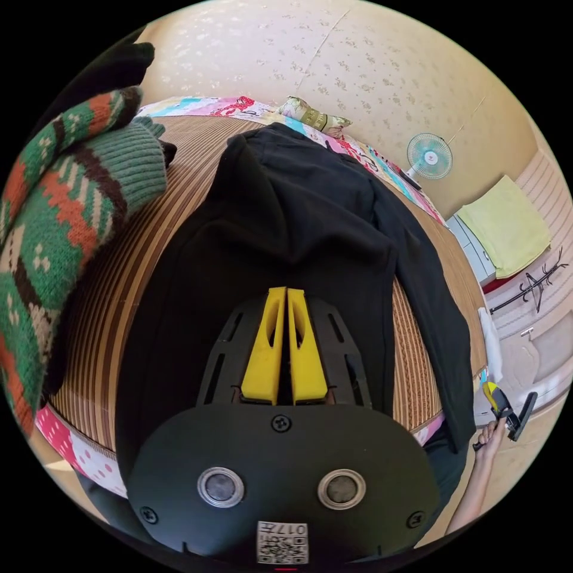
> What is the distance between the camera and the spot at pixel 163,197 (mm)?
204 mm
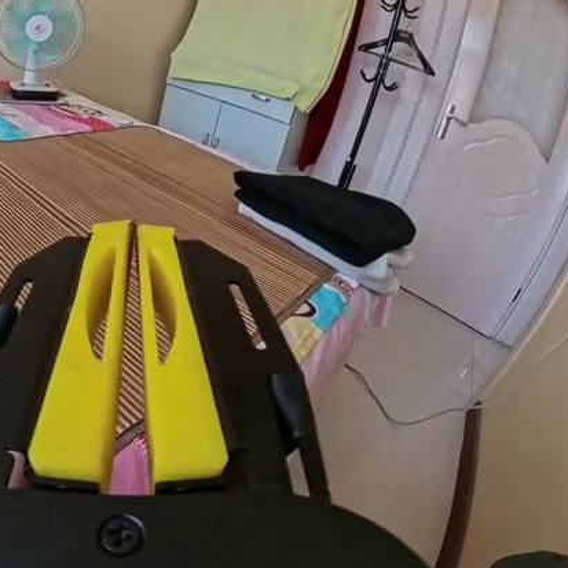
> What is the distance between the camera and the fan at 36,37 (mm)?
1298 mm
